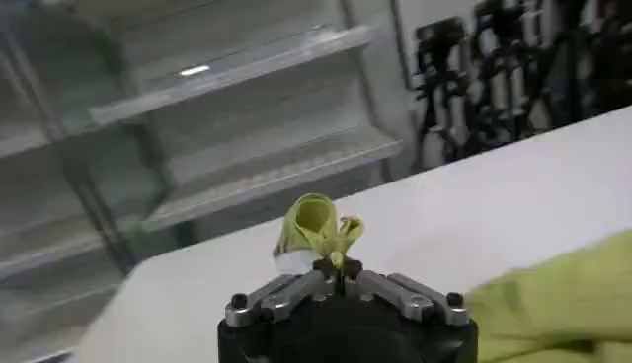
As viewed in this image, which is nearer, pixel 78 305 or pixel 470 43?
pixel 470 43

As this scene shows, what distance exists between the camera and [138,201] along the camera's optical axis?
3.882ft

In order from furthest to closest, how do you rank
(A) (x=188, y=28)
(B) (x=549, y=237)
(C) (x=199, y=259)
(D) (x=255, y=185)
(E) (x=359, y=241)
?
(A) (x=188, y=28) > (D) (x=255, y=185) > (C) (x=199, y=259) > (E) (x=359, y=241) > (B) (x=549, y=237)

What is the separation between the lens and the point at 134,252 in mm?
1003

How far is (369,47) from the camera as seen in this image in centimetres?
129.3

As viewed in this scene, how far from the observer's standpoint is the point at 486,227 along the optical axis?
42.2cm

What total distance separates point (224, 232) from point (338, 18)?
102.7cm

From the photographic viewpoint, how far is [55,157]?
1268 millimetres

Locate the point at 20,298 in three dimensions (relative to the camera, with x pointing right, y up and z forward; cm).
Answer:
(-128.0, -48.7, 139.9)

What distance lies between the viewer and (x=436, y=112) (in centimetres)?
123.9

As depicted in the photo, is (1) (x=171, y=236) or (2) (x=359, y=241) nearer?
(2) (x=359, y=241)

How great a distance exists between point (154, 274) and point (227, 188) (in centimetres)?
60.5

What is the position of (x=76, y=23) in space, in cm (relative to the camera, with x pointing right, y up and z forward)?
(-79.1, 53.5, 106.3)

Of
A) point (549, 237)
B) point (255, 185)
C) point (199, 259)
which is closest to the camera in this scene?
point (549, 237)

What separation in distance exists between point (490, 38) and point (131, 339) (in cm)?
142.6

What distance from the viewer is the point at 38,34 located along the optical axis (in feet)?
3.085

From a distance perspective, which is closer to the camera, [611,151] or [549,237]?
[549,237]

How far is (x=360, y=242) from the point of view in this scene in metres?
0.474

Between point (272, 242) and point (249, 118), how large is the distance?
3.017 feet

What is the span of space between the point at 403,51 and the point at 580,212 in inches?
25.46

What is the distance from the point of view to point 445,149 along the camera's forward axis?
119.8 centimetres

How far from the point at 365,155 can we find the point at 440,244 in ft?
2.244

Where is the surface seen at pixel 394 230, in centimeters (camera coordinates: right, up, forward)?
(11.3, -6.5, 47.6)
